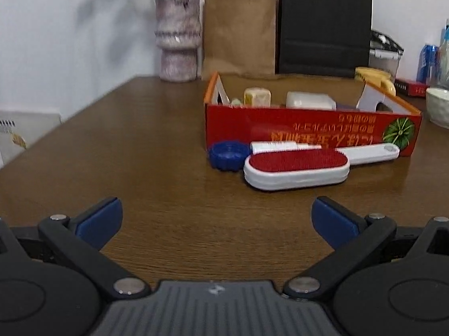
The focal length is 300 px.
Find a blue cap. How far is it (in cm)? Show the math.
Pixel: (227, 155)
Endpoints: (208, 156), (247, 156)
Size in the image = 247 - 208 = 39 px
Real size: about 4.9 cm
Distance from the camera = focal length * real size / size in the image = 300 * 4.9 / 39 = 37.7 cm
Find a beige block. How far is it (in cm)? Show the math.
Pixel: (256, 96)
Endpoints: (244, 97), (271, 97)
Size in the image = 271 - 244 = 27 px
Real size: about 5.3 cm
Distance from the camera = focal length * real size / size in the image = 300 * 5.3 / 27 = 58.9 cm
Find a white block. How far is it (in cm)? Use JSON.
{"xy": [309, 99], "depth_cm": 53.2}
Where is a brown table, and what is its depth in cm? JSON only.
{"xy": [139, 178], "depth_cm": 35.1}
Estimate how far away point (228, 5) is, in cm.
80.0
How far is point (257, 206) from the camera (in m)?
0.30
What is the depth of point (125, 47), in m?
0.93
